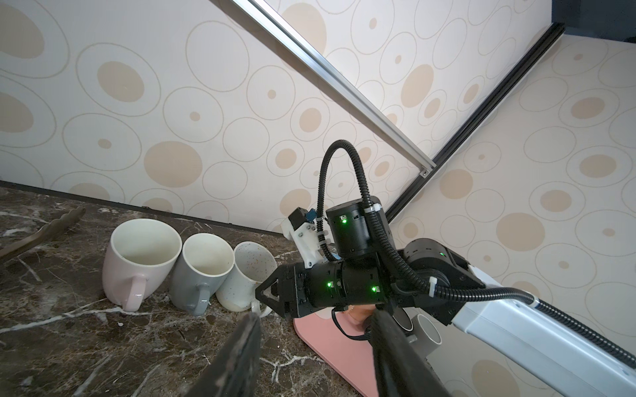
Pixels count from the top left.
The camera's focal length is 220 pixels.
**Question:** Suppose the image is mirrored across its vertical midline. Is the mug @ column 144, row 245 then right or left of centre?
**Answer:** Right

**Question:** Pulled directly away from the camera, would the white cup @ column 255, row 259 lead the way ahead of the handle @ column 137, row 287?
**Answer:** Yes

**Question:** After rotating the photo 90 degrees counterclockwise, is the white cup @ column 255, row 259 lower or higher than the handle @ column 137, row 287?
**Answer:** Higher

**Question:** Seen from the camera, in which direction would pushing the white cup @ column 255, row 259 sideways never bring it nearer to the mug @ column 144, row 245: right or left?
**Answer:** Right

